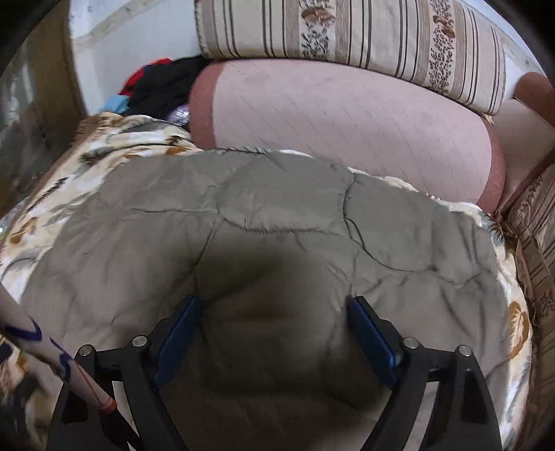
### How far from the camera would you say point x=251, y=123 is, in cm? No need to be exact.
39

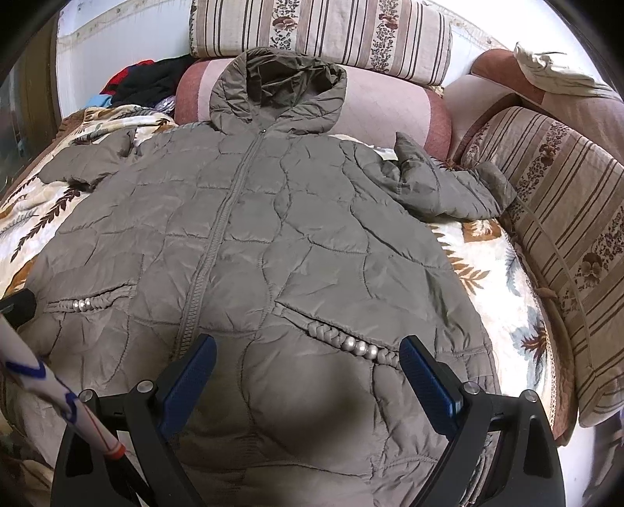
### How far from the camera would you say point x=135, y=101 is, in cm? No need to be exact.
45

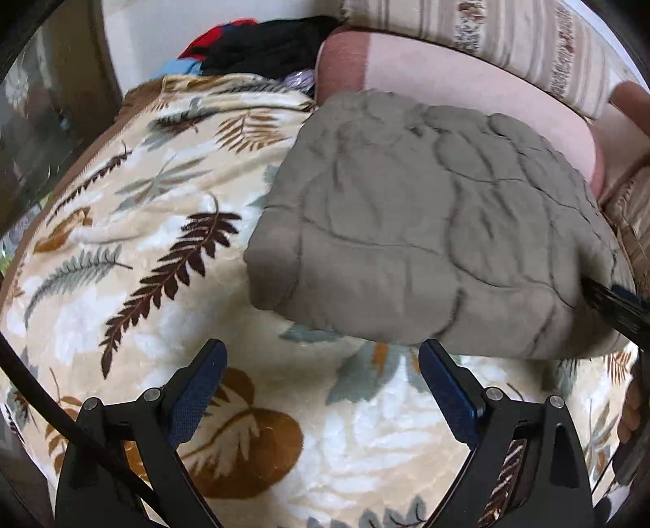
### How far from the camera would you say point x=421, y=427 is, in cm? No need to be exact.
16

